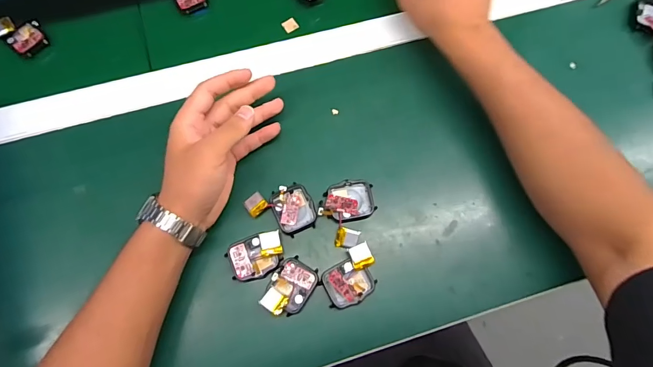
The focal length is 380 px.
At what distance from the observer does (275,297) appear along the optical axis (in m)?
0.34

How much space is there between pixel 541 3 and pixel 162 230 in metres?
0.49

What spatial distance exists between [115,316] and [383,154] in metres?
0.28

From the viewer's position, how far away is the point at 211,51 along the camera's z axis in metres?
0.45

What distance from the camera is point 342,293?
1.125 feet

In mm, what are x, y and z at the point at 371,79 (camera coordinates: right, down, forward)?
(50, -115, 416)

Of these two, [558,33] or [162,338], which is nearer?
[162,338]

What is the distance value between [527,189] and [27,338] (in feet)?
1.67

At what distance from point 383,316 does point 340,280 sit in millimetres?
52

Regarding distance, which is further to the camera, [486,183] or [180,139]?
[486,183]

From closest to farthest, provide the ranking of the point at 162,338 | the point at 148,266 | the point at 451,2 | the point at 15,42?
1. the point at 148,266
2. the point at 162,338
3. the point at 451,2
4. the point at 15,42

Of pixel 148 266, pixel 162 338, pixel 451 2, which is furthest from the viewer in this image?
pixel 451 2

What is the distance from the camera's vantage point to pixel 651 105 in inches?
16.30

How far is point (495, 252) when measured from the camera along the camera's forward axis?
14.52 inches

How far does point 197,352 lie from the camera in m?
0.33

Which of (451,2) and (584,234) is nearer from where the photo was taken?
(584,234)

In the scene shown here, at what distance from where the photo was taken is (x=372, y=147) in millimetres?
402

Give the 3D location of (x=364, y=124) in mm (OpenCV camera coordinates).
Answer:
(41, -64, 407)

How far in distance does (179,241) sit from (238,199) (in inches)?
2.93

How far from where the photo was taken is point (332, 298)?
1.123 ft

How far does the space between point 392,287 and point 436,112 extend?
190mm

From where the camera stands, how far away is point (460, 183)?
0.39 m

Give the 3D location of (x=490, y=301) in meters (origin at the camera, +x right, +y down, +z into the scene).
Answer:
(0.155, 0.111, 0.355)
